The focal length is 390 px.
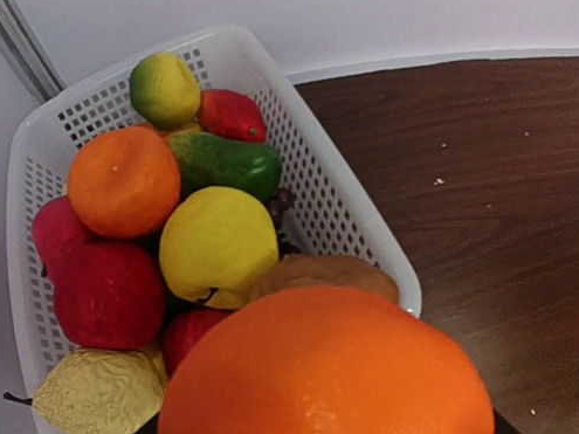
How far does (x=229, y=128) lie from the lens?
12.90 inches

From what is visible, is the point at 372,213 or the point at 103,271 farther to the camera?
the point at 372,213

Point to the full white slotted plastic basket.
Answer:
[330,205]

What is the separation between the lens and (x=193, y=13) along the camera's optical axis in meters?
0.387

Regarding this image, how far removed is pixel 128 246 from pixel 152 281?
1.09 inches

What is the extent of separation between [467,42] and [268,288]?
0.458 metres

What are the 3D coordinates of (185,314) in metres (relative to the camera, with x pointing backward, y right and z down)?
(-0.258, -0.072, 0.066)

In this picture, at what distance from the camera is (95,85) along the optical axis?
352mm

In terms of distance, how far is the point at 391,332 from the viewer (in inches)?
2.66

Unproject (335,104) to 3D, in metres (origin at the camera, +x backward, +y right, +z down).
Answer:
(-0.438, 0.051, -0.129)

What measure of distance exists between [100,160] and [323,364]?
0.733 feet

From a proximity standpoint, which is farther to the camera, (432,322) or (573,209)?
(573,209)

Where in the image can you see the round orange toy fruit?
(324,398)

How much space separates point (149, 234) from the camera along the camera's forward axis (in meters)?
0.241

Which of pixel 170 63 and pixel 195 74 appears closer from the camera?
pixel 170 63

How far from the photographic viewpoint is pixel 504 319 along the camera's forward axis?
30.1 centimetres

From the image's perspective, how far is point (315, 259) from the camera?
0.211 metres

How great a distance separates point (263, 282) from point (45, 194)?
0.263 meters

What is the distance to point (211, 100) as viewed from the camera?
13.66 inches
